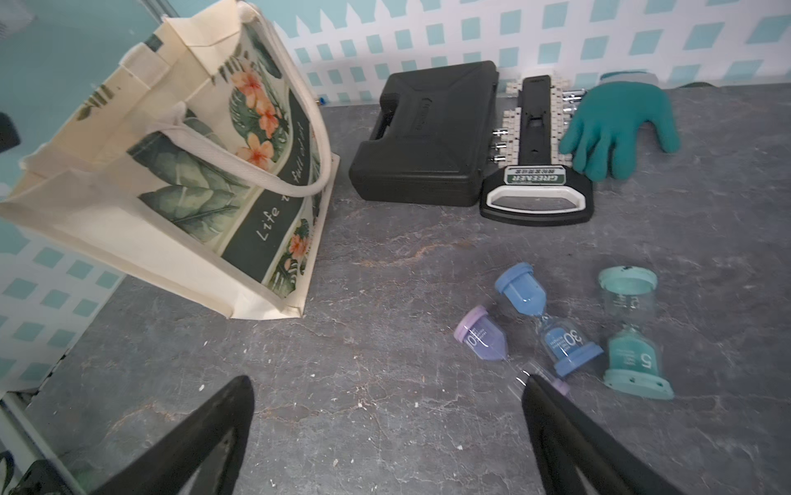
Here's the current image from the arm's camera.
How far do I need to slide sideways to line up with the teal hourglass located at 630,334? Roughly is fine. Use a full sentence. Lining my fingers up with the teal hourglass located at 630,334 takes a sideways move of 208 millimeters right.
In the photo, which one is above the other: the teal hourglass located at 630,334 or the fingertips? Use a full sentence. The teal hourglass located at 630,334 appears above the fingertips in the photo.
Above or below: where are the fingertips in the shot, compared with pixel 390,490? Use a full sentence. The fingertips appear above pixel 390,490 in the shot.
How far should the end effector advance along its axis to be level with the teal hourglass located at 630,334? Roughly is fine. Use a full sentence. Looking down the gripper's axis, the fingertips are behind the teal hourglass located at 630,334 by 119 millimeters.
